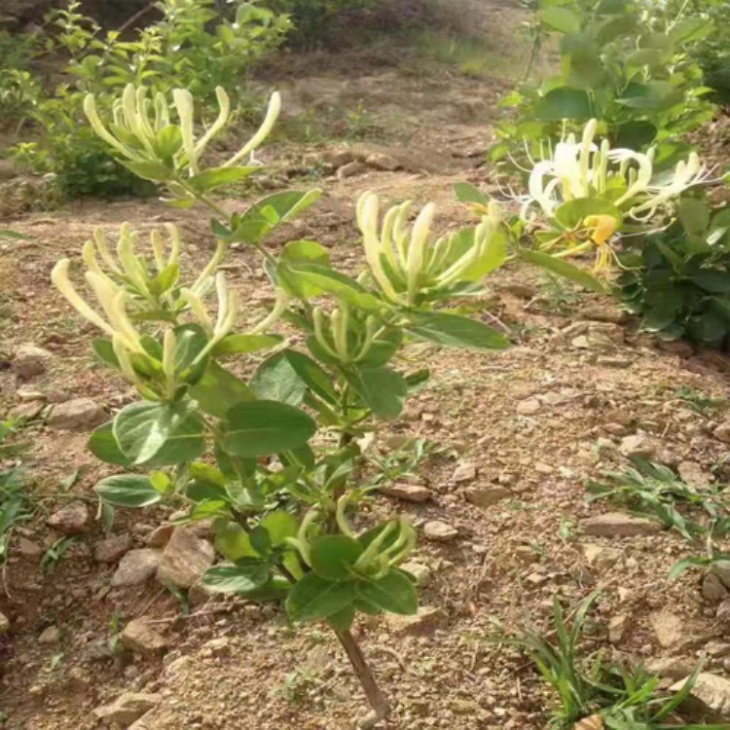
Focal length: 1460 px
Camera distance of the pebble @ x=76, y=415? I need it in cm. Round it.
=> 121 cm
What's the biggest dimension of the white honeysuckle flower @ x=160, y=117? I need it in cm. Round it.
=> 9 cm
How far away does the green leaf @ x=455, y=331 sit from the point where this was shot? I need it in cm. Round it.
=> 68 cm
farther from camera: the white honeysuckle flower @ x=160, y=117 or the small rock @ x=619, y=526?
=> the small rock
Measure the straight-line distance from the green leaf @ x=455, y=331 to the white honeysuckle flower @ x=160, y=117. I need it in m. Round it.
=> 0.19 m
